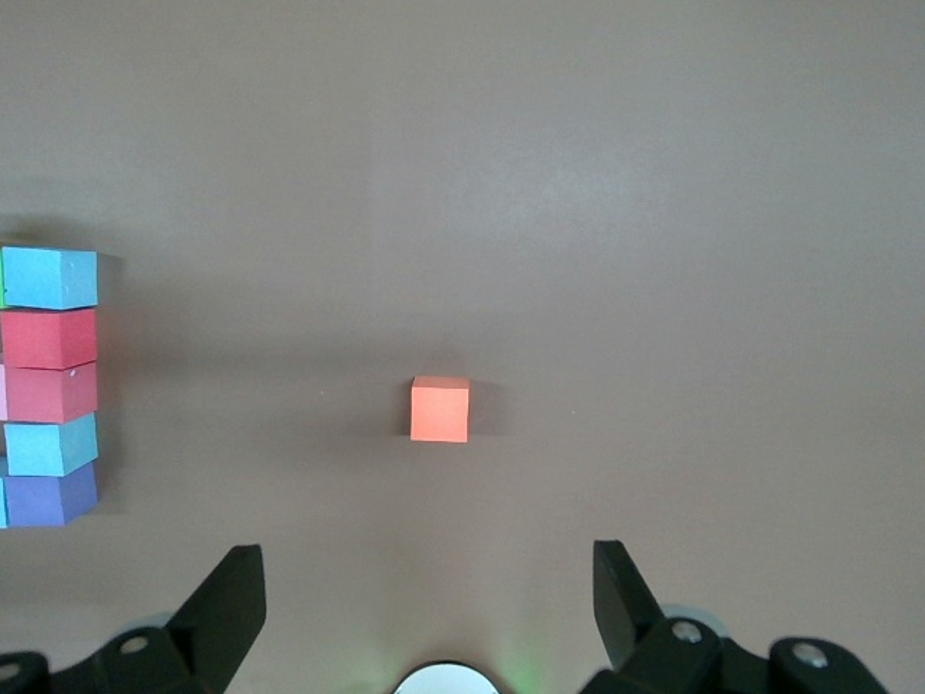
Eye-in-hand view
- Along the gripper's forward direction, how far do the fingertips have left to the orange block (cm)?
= 43.7
